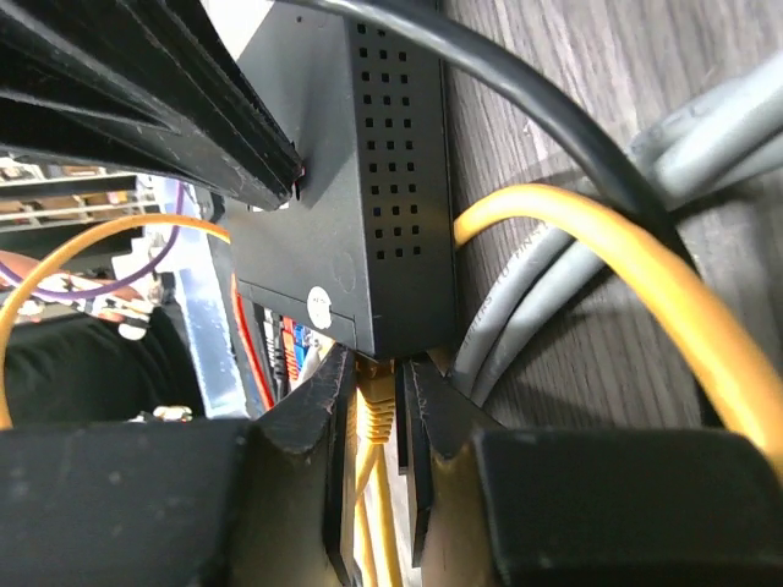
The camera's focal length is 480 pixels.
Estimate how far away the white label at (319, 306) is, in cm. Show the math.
Physical size ≈ 1.3 cm
Edges: (319, 286), (319, 328)
Size in the image = 328 - 286 = 42 px
Distance = focal length * physical size / size in the image = 480 * 1.3 / 42 = 14.9 cm
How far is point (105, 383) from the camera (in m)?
0.83
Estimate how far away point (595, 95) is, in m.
0.08
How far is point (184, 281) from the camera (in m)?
0.70
